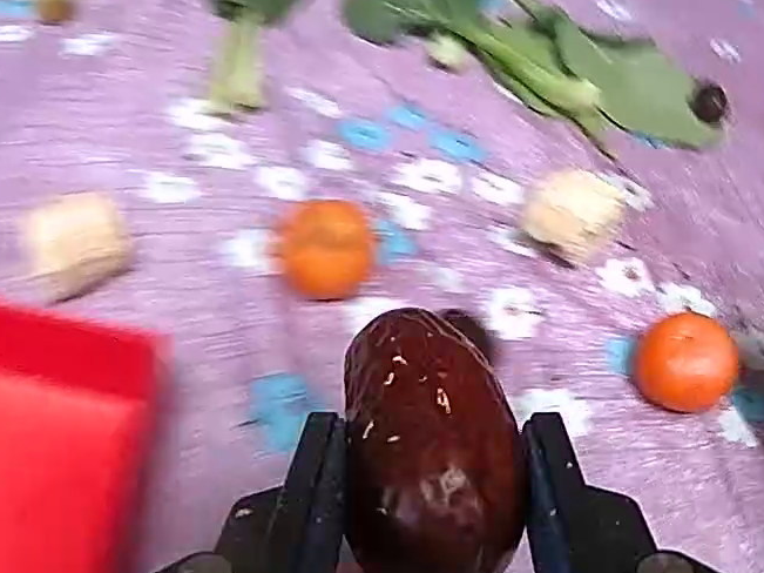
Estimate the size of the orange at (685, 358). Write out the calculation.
Actual span ≈ 3.2 cm
Edge pixels: (685, 312), (685, 411)
Apparent span = 411 - 312 = 99 px
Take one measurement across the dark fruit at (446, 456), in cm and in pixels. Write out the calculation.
Actual span ≈ 2.8 cm
Edge pixels: (347, 456), (522, 456)
Apparent span = 522 - 347 = 175 px
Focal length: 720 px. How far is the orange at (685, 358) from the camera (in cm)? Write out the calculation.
Distance = focal length · actual span / apparent span = 720 · 3.2 / 99 = 23.3 cm
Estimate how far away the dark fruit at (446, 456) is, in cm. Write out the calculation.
Distance = focal length · actual span / apparent span = 720 · 2.8 / 175 = 11.5 cm
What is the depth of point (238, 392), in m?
0.204
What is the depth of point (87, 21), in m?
0.338
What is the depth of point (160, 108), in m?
0.294
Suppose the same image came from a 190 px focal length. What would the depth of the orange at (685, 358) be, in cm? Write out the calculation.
Distance = focal length · actual span / apparent span = 190 · 3.2 / 99 = 6.1 cm
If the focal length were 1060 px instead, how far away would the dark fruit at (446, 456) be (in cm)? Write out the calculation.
Distance = focal length · actual span / apparent span = 1060 · 2.8 / 175 = 17.0 cm
